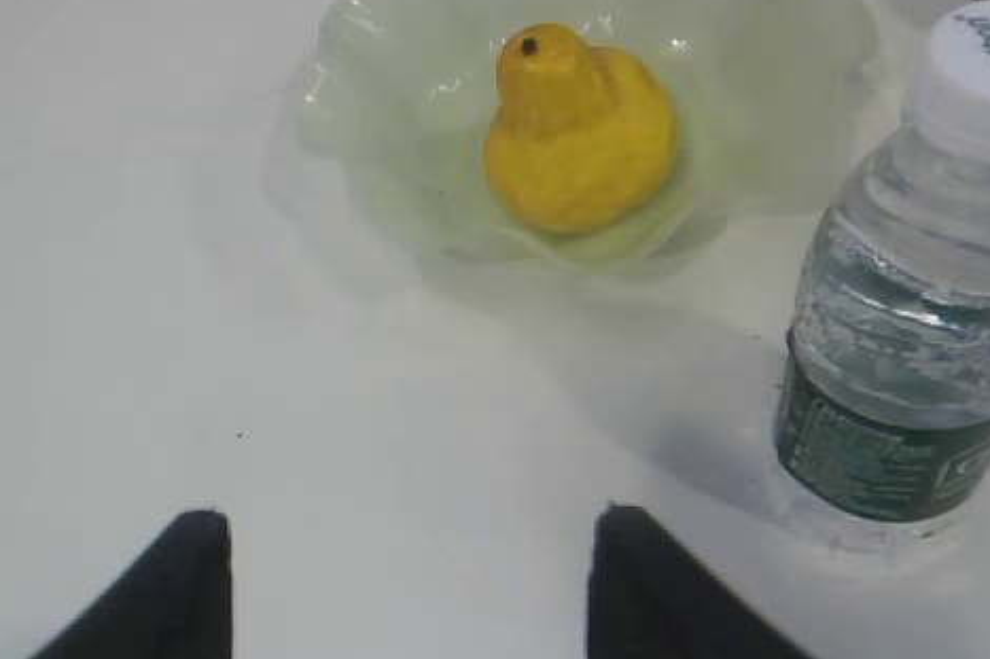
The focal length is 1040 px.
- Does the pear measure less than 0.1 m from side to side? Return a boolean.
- true
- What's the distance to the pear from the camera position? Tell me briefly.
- 0.376 m, roughly.
